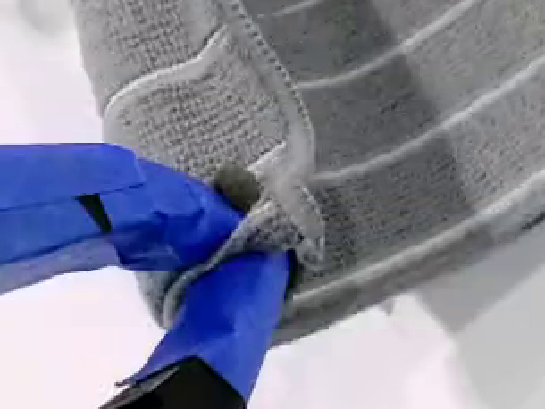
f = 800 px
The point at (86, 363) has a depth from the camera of 31.9 centimetres.
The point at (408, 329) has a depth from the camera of 25.2 centimetres.
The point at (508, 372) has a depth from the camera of 23.3 centimetres.
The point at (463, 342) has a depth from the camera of 24.1 centimetres.
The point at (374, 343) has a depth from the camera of 26.1 centimetres.
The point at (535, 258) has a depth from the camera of 22.4 centimetres.
